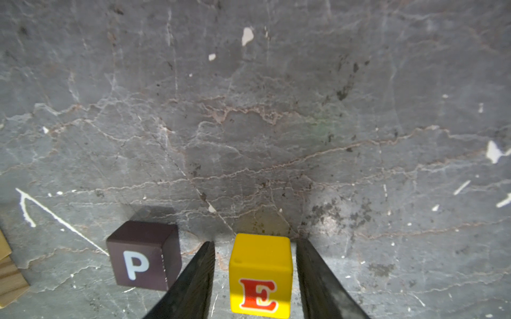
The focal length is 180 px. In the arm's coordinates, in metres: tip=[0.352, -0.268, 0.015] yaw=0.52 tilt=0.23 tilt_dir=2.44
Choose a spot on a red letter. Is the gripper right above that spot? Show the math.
Red letter: pixel (256, 288)
Where the gripper would land: (255, 253)
Gap right in the picture ~ 0.002 m
Gap up in the picture ~ -0.005 m
Picture right, in the arm's axes = (cos(yaw), sin(yaw)) = (cos(0.52), sin(0.52)) = (0.868, 0.497)
Picture up, in the arm's axes = (-sin(yaw), cos(yaw)) = (-0.497, 0.868)
Move = gap right * picture right + gap up * picture up = 0.002 * (0.868, 0.497) + (-0.005) * (-0.497, 0.868) = (0.004, -0.003) m
Target = tip + move = (0.352, -0.268) + (0.004, -0.003) = (0.356, -0.271) m
Distance to move = sqrt(0.004**2 + (-0.003)**2) = 0.005 m
Lined up (within 0.02 m)? 0.005 < 0.02, so yes
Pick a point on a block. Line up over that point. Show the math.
Block: pixel (261, 260)
Where the gripper would land: (255, 253)
Gap right in the picture ~ 0.004 m
Gap up in the picture ~ 0.007 m (measured parallel to the ground, though from here the point appears below the landing spot)
Picture right, in the arm's axes = (cos(yaw), sin(yaw)) = (cos(0.52), sin(0.52)) = (0.868, 0.497)
Picture up, in the arm's axes = (-sin(yaw), cos(yaw)) = (-0.497, 0.868)
Move = gap right * picture right + gap up * picture up = 0.004 * (0.868, 0.497) + 0.007 * (-0.497, 0.868) = (0.000, 0.008) m
Target = tip + move = (0.352, -0.268) + (0.000, 0.008) = (0.352, -0.260) m
Distance to move = sqrt(0.000**2 + 0.008**2) = 0.008 m
Lined up to begin with (within 0.02 m)? 0.008 < 0.02, so yes
